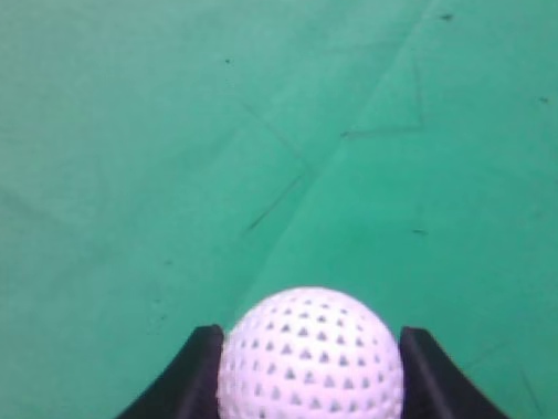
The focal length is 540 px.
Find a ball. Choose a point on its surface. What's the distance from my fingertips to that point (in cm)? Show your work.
Where the fingertips would meet: pixel (315, 371), depth ~ 12.0 cm
Ball: pixel (311, 384), depth ~ 9.8 cm
Forward = object depth - fingertip depth = 9.8 - 12.0 = -2.2 cm
Right of the fingertips ~ -0.1 cm
Down from the fingertips ~ -0.4 cm
Distance = sqrt(forward**2 + right**2 + down**2) = sqrt((-2.2)**2 + (-0.1)**2 + (-0.4)**2) = 2.2 cm
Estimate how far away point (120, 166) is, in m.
0.173
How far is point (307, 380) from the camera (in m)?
0.099
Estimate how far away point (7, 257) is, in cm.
16.3
